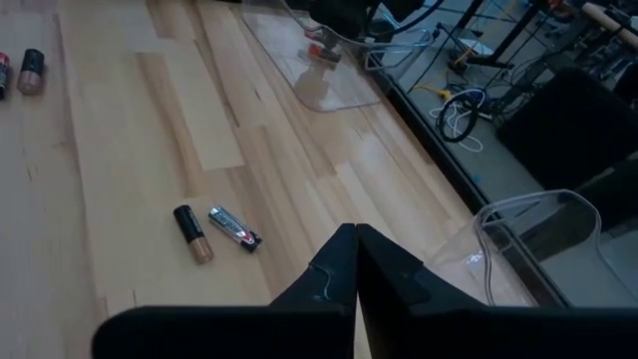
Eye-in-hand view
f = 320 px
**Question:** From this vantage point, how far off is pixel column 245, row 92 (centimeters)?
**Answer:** 38.5

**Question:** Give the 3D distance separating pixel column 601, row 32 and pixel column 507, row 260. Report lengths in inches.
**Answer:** 96.3

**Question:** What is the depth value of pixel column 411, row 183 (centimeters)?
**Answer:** 39.4

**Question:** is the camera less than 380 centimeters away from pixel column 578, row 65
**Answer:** yes

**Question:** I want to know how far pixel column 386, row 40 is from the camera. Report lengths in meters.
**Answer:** 0.524

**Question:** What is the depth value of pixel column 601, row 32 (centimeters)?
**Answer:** 199.5

